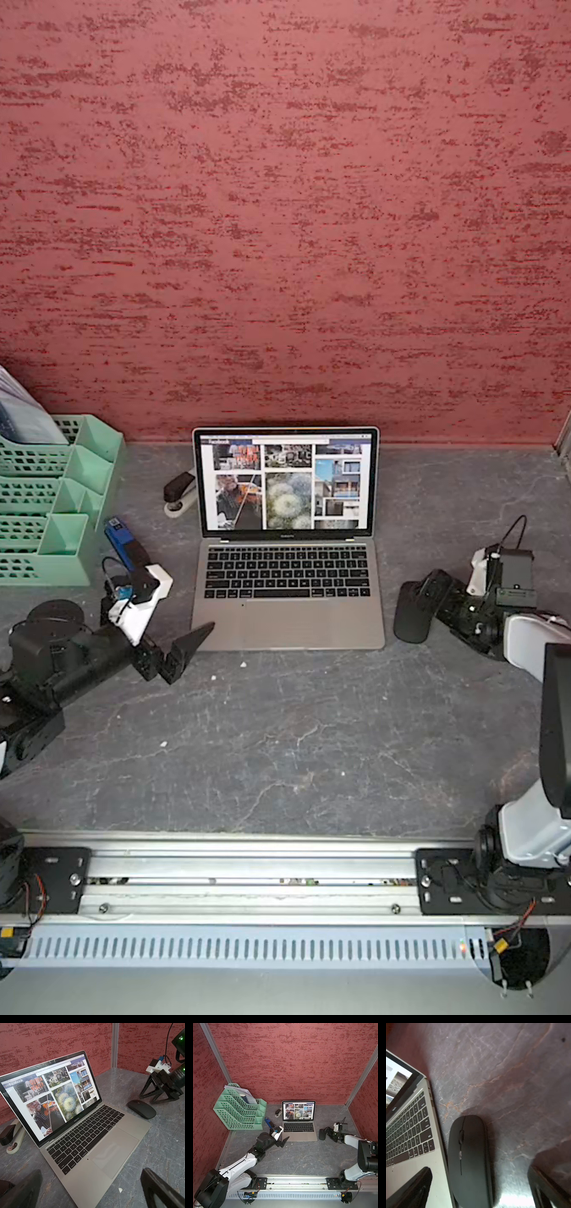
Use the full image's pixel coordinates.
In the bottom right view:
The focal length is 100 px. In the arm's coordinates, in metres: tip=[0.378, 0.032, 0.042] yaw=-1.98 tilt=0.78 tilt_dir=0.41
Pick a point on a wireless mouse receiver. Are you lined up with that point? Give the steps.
Wireless mouse receiver: at (432, 1103)
Going straight down, the gripper lands at: (485, 1167)
Error right in the image ≈ -0.113 m
Error up in the image ≈ 0.070 m
Image right, in the arm's axes = (cos(yaw), sin(yaw)) = (cos(-1.98), sin(-1.98)) = (-0.398, -0.917)
Image up, in the arm's axes = (-sin(yaw), cos(yaw)) = (0.917, -0.398)
Move = error right × image right + error up × image up = -0.113 × (-0.398, -0.917) + 0.070 × (0.917, -0.398) = (0.109, 0.076) m
Target = tip + move = (0.378, 0.032) + (0.109, 0.076) = (0.487, 0.108) m
Distance to move = √(0.109² + 0.076²) = 0.133 m
Lined up (within 0.02 m)? 0.133 ≥ 0.02, so no
